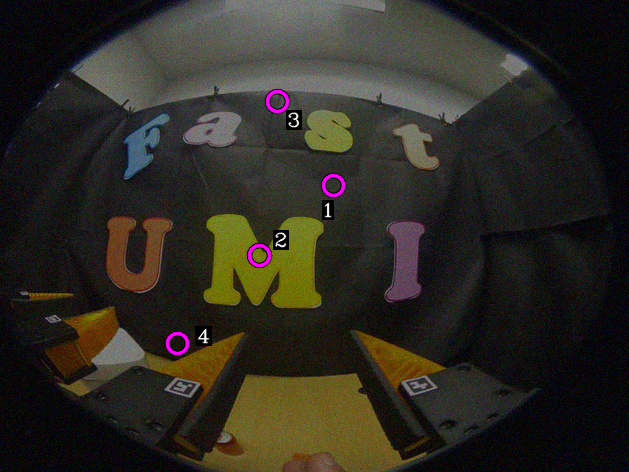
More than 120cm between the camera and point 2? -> No
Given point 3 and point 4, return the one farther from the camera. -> point 3
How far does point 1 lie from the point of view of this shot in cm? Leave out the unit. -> 70
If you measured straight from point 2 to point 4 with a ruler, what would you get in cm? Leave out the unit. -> 47
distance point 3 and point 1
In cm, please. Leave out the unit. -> 55
